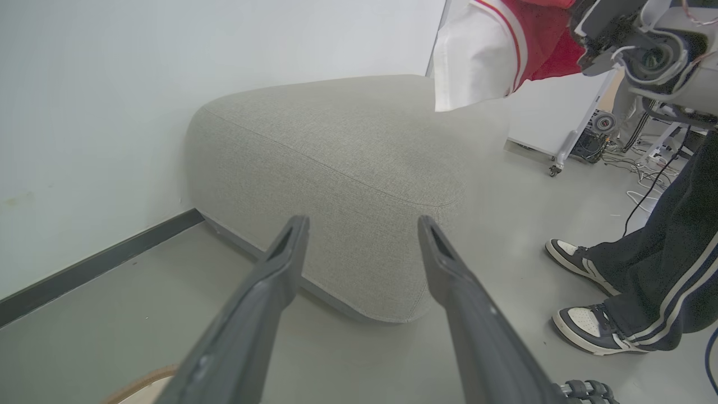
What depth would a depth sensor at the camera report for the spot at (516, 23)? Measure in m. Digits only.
0.274

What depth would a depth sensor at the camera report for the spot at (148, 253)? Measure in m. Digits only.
0.572

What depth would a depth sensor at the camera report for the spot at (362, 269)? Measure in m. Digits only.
0.402

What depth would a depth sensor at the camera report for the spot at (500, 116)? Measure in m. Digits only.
0.848

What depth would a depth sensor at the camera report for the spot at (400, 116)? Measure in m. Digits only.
0.542

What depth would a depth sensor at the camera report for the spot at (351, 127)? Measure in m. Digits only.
0.458

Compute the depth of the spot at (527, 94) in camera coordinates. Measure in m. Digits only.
1.401

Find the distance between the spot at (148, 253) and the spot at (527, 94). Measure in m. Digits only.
1.737

